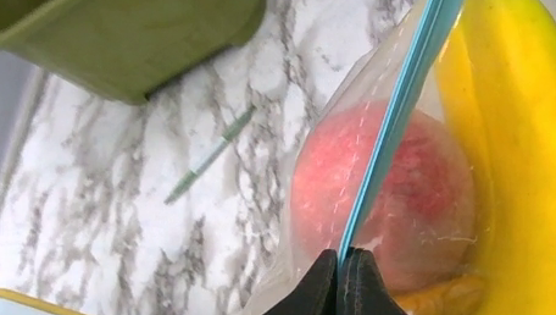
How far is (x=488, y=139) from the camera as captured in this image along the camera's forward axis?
6.81 inches

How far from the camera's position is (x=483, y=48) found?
0.562 ft

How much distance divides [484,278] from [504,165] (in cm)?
4.0

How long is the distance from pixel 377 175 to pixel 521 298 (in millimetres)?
66

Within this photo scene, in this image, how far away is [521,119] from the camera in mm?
162

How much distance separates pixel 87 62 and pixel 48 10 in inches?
3.05

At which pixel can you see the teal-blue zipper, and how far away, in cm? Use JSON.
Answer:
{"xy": [413, 67], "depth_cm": 15.1}

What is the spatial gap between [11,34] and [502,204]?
489 mm

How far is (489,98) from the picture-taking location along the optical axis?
0.171m

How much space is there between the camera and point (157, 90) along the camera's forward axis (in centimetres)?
66.4

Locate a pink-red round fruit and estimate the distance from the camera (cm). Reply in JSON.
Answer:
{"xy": [400, 195], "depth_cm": 16.8}

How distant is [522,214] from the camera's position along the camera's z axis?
0.162 m

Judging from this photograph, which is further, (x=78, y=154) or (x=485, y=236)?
(x=78, y=154)

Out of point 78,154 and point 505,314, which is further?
point 78,154

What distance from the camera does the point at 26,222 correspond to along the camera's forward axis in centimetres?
69.5

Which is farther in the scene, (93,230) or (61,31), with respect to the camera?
(93,230)

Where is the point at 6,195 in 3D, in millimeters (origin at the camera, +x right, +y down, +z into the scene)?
(-341, 51, 738)

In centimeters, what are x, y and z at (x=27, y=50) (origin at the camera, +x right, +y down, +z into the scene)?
(-23.3, -10.0, 55.5)

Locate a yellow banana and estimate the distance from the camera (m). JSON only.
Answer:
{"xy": [543, 153], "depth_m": 0.157}

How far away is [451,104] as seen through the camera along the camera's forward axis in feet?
0.601
